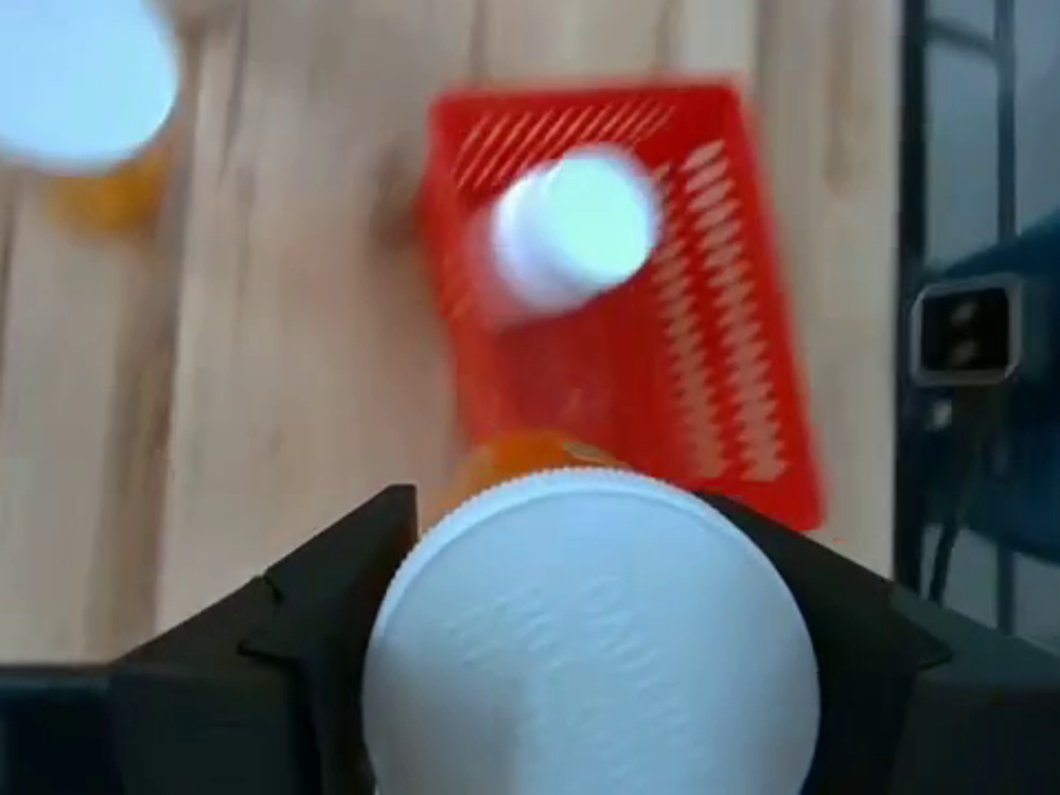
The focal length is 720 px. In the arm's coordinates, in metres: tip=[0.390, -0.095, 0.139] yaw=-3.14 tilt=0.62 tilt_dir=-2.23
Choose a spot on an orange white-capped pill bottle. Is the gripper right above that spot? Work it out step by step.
Orange white-capped pill bottle: pixel (592, 641)
Spot straight below the gripper: (362, 511)
Offset right in the picture ~ -0.018 m (measured in the arm's xy plane; from this camera angle, the point appears right of the landing spot)
Offset up in the picture ~ -0.009 m
Picture right, in the arm's axes = (cos(yaw), sin(yaw)) = (cos(-3.14), sin(-3.14)) = (-1.000, -0.002)
Picture up, in the arm's axes = (-sin(yaw), cos(yaw)) = (0.002, -1.000)
Move = offset right * picture right + offset up * picture up = -0.018 * (-1.000, -0.002) + (-0.009) * (0.002, -1.000) = (0.018, 0.009) m
New position = tip + move = (0.390, -0.095) + (0.018, 0.009) = (0.408, -0.086) m
Distance to move = sqrt(0.018**2 + 0.009**2) = 0.02012 m
Lined up (within 0.02 m)? 0.02012 >= 0.02, so no
